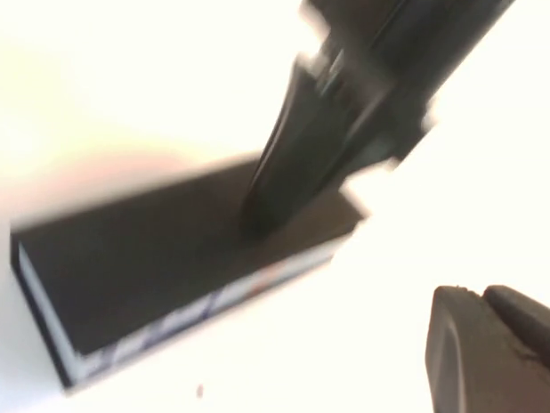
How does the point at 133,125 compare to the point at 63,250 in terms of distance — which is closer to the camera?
the point at 63,250

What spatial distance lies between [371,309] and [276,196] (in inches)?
3.84

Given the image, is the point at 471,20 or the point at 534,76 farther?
the point at 534,76

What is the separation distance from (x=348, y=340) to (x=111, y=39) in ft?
0.85

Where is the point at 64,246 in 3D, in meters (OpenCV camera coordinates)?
(-0.095, 0.018, 0.244)

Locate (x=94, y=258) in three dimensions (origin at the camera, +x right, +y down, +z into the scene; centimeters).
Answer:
(-8.2, 2.4, 24.4)

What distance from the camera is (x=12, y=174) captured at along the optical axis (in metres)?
0.30

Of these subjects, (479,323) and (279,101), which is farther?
(279,101)

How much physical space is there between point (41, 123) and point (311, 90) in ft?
0.59

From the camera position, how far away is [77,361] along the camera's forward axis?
0.725 ft

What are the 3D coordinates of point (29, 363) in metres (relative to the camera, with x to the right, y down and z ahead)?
(-0.115, 0.074, 0.253)

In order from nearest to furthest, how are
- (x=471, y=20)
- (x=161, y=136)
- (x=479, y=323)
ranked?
(x=479, y=323), (x=471, y=20), (x=161, y=136)

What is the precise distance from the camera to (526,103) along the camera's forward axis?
503 mm

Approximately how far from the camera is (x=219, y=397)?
10.16 inches

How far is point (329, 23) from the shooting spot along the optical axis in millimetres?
195

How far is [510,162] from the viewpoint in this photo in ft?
1.47

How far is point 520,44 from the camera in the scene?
1.838 ft

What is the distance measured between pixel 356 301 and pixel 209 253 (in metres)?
0.10

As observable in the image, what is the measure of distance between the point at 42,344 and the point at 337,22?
0.20m

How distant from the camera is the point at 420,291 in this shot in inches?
13.24

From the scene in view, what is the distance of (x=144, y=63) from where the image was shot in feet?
1.23

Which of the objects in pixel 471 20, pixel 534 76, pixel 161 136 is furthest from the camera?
pixel 534 76

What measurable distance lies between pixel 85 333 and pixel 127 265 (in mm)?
37
